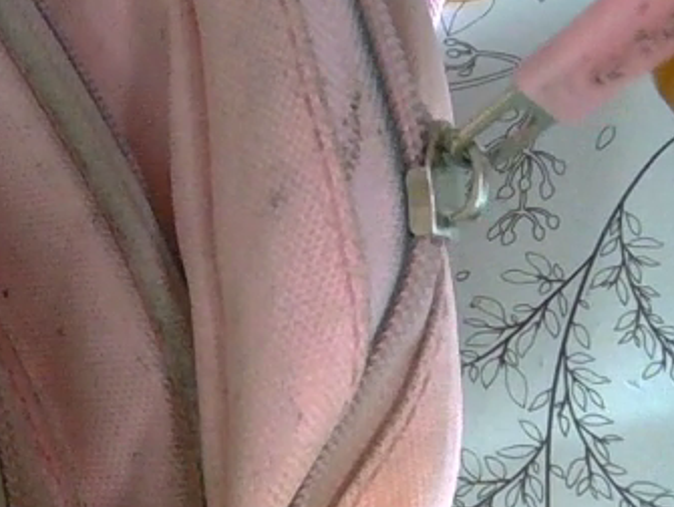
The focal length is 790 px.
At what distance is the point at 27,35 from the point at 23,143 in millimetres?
18

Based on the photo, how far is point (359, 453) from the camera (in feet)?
0.315

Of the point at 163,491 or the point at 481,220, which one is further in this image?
the point at 481,220

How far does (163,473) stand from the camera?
3.77 inches

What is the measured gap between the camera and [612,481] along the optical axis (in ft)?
0.538

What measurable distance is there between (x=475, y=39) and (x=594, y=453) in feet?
0.337

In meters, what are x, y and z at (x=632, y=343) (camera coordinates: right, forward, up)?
(0.062, 0.175, -0.019)

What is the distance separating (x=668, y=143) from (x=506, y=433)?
7.8 cm

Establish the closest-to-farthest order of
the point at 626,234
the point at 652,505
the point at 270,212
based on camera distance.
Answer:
the point at 270,212 < the point at 652,505 < the point at 626,234

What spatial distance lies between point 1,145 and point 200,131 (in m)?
0.032

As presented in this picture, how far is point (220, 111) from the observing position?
9.0 centimetres

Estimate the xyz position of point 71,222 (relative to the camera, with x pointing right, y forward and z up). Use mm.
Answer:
(-36, 103, 4)

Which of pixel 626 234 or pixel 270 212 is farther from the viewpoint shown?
pixel 626 234

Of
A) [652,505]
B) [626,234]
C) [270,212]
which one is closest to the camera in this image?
[270,212]

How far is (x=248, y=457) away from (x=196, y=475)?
0.062ft

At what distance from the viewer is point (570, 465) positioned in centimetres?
16.5

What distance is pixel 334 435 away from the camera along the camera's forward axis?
0.092 metres

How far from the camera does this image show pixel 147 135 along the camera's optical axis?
111 mm

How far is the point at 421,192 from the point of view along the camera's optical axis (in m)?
0.089

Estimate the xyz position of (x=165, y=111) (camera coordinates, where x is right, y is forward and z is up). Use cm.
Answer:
(-2.4, 11.0, 2.0)

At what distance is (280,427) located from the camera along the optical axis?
0.263ft

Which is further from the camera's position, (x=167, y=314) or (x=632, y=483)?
(x=632, y=483)

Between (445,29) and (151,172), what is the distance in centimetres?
11.9
